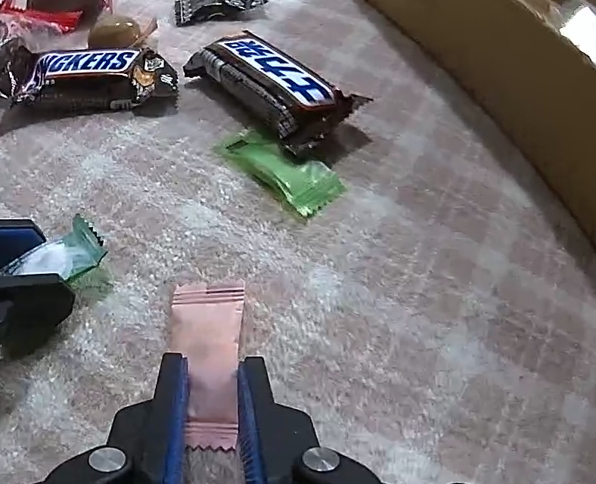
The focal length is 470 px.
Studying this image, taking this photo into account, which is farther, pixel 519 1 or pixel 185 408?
pixel 519 1

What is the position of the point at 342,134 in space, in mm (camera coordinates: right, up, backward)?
(19, 43, -185)

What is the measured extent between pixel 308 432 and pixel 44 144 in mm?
155

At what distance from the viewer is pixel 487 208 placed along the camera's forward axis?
170mm

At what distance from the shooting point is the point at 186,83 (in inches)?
7.80

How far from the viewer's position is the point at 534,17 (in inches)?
5.52

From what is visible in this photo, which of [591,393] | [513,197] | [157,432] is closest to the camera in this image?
[157,432]

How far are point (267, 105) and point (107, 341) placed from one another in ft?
0.337

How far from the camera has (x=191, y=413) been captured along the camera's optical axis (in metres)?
0.117

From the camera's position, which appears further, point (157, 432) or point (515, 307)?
point (515, 307)

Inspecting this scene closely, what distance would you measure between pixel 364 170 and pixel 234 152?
0.162 ft

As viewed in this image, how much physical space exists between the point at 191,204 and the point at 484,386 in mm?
113

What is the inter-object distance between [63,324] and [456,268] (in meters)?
0.128

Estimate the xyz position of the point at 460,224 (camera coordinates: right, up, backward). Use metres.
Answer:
(0.060, 0.007, -0.164)

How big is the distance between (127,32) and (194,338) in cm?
15.3

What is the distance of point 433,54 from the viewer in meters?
0.219

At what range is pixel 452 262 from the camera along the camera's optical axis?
0.154m

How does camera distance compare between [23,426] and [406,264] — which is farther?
[406,264]

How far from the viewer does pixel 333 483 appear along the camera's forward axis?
2.86 inches

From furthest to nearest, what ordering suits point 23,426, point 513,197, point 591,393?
1. point 513,197
2. point 591,393
3. point 23,426

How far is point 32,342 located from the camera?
0.123m

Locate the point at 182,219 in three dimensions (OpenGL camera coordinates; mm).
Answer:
(-39, 8, -154)

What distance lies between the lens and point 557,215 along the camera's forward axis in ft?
0.564
